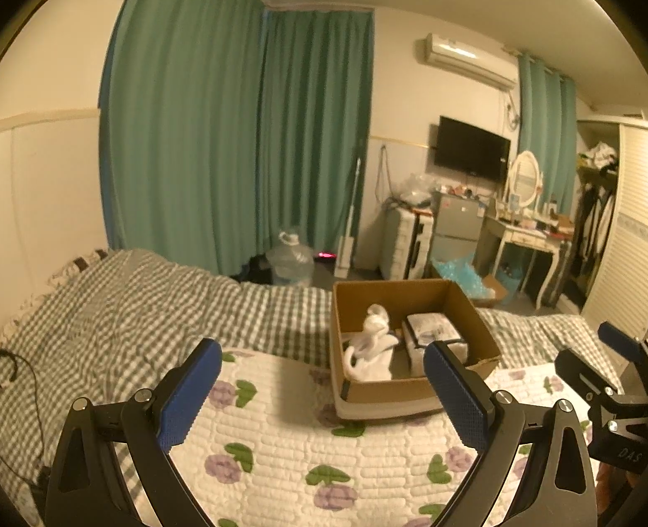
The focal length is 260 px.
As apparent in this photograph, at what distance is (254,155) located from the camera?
1948 millimetres

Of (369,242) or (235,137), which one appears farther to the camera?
(369,242)

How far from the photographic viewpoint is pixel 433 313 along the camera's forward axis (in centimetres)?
40.0

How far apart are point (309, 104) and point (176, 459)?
2260mm

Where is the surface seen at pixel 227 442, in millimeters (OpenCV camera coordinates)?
(-123, 228, 252)

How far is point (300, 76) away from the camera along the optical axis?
1753mm

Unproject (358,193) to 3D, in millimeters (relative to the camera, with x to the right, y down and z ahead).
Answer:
(291, -588, 2082)

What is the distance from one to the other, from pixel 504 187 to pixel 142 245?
2.633 metres

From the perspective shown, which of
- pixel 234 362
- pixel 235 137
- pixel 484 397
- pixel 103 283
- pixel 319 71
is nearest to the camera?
pixel 484 397

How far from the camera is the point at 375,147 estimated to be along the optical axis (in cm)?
191.6

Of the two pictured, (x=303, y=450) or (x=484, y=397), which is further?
(x=303, y=450)

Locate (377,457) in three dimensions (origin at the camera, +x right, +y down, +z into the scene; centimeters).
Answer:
(6.8, 24.1, 24.7)

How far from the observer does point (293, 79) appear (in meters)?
1.757

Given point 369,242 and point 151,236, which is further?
point 369,242

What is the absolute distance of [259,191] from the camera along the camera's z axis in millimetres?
2091

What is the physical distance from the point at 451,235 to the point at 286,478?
1.850 metres

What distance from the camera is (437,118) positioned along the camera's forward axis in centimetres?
173.0

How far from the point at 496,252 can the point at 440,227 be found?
0.636 meters

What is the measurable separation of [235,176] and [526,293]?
289.9 centimetres

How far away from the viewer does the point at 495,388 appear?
328 mm

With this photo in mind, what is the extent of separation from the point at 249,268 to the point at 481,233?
6.558 feet

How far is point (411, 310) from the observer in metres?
0.435

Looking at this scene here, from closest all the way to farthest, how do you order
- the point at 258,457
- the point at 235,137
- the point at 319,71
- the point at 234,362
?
the point at 258,457 → the point at 234,362 → the point at 235,137 → the point at 319,71
